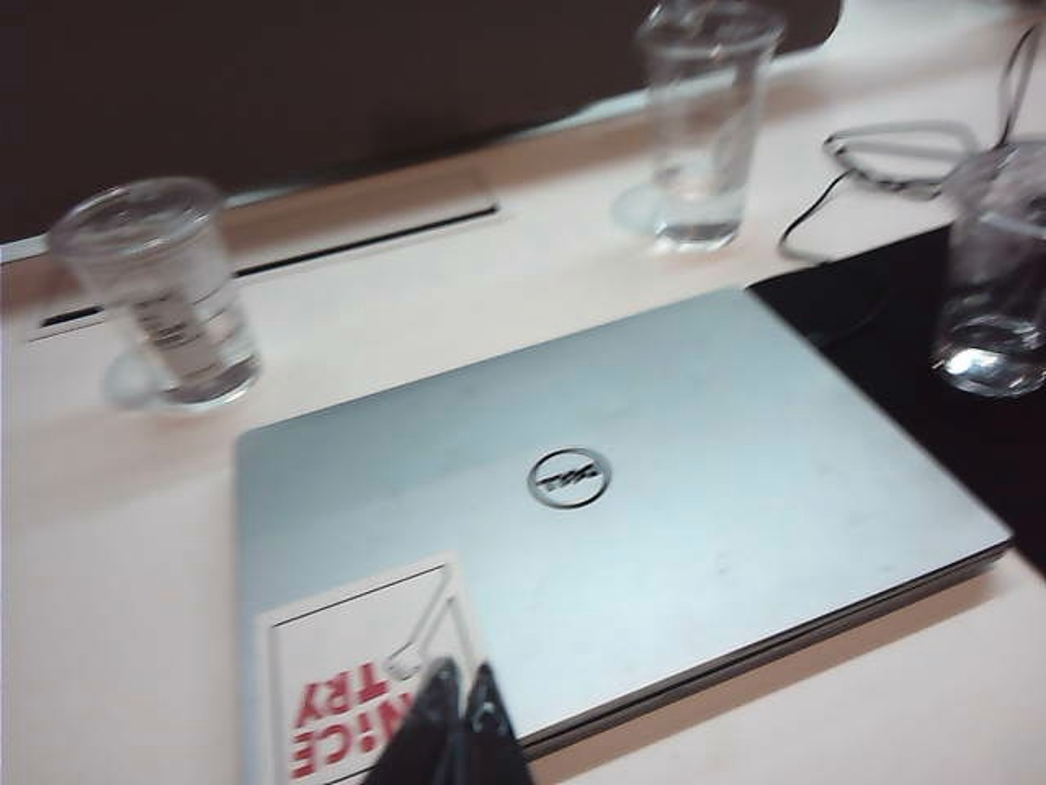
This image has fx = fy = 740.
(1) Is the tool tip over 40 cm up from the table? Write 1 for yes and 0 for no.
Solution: 0.
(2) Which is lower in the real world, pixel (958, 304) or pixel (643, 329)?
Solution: pixel (643, 329)
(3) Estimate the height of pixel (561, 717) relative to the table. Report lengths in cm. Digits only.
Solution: 2
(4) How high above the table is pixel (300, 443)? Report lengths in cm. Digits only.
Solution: 2
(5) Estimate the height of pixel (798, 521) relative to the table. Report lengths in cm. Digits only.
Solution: 2
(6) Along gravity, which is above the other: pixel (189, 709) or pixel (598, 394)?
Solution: pixel (598, 394)
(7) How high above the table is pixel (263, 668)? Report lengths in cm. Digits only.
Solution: 2
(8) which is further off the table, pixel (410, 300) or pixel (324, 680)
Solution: pixel (324, 680)
